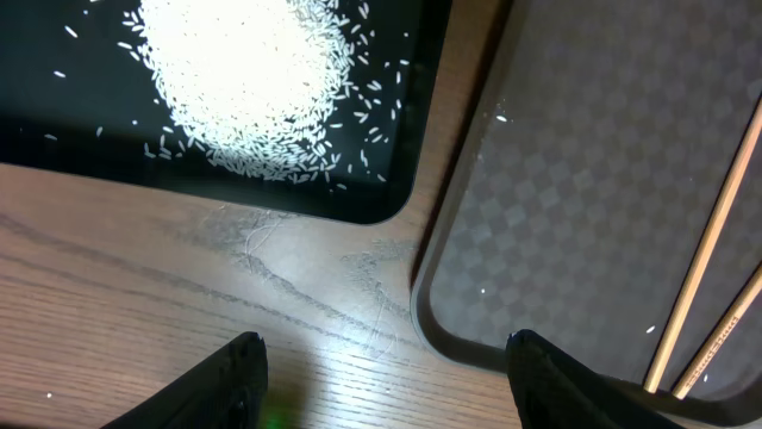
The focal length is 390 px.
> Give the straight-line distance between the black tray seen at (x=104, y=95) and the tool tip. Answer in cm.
22.6 cm
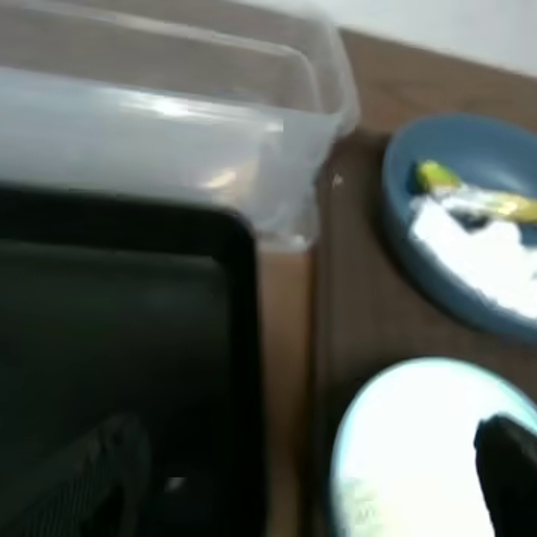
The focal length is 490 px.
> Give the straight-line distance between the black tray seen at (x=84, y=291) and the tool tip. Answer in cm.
21.6 cm
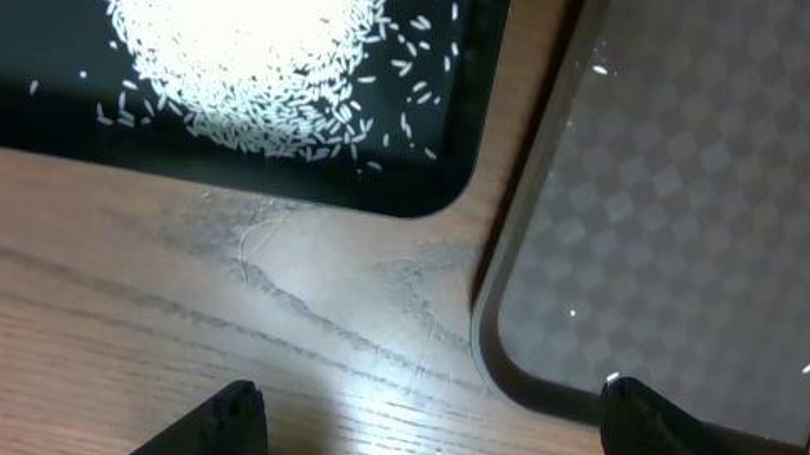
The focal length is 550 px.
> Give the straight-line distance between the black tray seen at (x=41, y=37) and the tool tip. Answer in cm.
22.6 cm
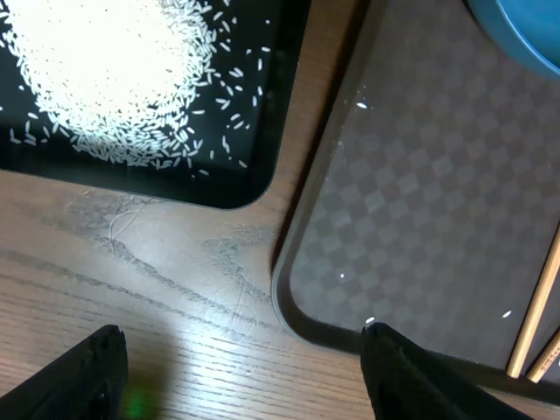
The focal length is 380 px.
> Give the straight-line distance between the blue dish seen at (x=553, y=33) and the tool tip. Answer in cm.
28.0 cm
